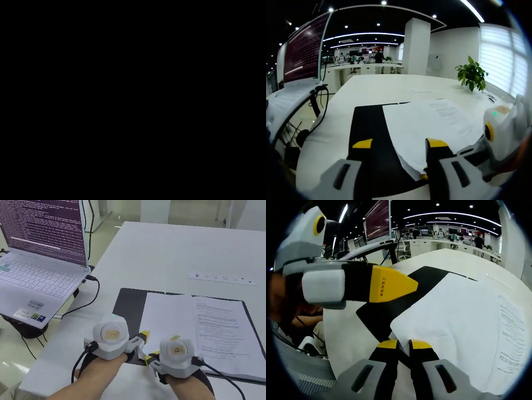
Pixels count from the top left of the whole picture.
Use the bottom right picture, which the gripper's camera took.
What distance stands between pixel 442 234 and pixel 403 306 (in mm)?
6036

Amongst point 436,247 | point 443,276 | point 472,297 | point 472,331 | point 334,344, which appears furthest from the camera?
point 436,247

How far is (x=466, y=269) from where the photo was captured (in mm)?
294

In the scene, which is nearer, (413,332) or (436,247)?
(413,332)

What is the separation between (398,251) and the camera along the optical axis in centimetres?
283.9

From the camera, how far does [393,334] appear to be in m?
0.14

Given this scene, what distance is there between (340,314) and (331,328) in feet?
0.16

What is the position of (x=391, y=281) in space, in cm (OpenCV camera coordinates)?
(-0.9, -1.6, 6.9)

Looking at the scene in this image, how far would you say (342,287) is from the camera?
49 millimetres

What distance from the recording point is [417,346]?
0.09 m

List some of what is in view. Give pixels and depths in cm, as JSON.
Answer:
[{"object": "page", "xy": [453, 321], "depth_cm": 13.0}]

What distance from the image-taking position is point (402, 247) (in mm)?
2643

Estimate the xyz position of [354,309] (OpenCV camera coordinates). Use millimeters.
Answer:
(-125, 20, 202)

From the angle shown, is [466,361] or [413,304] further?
[413,304]

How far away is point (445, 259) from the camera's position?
42.0 cm

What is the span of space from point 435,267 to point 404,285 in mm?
307

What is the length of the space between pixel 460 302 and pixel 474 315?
1.75 inches

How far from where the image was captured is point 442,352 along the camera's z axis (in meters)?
0.10
